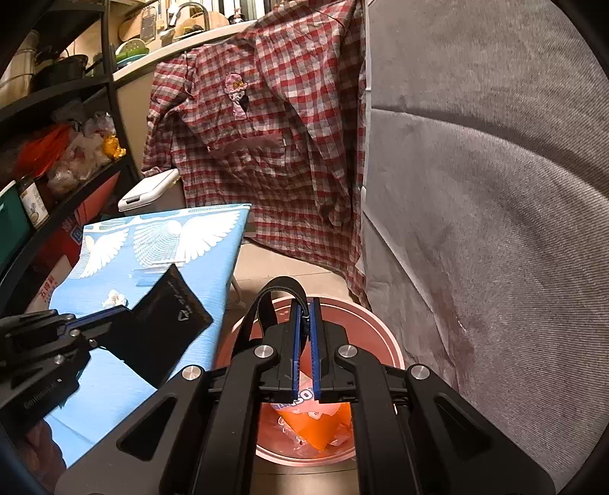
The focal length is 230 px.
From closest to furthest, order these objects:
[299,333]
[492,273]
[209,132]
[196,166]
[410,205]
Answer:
[299,333] < [492,273] < [410,205] < [209,132] < [196,166]

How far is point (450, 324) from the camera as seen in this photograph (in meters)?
0.178

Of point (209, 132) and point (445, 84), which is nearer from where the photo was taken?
point (445, 84)

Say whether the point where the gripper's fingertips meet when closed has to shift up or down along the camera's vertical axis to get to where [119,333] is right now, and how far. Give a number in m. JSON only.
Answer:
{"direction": "down", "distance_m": 0.018}

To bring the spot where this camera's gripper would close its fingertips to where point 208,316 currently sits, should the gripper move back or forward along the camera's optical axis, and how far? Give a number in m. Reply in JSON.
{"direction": "forward", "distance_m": 0.057}

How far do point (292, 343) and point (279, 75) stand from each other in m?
0.521

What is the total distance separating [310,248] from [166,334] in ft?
2.076

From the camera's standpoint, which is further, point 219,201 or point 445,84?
point 219,201

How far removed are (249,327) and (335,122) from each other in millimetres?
392

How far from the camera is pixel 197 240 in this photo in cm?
42.0

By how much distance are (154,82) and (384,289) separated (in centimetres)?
93.4

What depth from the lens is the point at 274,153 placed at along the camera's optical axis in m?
0.589

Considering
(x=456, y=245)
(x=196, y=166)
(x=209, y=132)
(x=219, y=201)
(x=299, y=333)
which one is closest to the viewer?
(x=299, y=333)

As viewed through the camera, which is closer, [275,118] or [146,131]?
[275,118]

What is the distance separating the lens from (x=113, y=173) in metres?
0.608

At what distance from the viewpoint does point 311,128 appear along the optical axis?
1.346 feet

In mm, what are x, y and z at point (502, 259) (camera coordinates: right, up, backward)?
(129, -6, -111)

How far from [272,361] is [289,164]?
1.867ft

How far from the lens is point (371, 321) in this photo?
31.4 cm

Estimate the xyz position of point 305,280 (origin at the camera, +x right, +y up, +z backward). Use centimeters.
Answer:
(0.3, -9.9, -75.8)

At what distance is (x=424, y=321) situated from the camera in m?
0.233

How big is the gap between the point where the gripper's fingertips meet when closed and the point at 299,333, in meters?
0.038

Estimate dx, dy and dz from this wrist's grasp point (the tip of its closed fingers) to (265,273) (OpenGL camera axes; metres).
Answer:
(-0.134, -0.044, -0.668)

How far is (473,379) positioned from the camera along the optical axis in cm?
12.9

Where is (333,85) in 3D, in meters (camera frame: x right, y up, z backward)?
(0.052, 0.291, -0.338)

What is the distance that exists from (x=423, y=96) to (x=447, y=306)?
0.673ft

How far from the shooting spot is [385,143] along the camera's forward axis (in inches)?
11.67
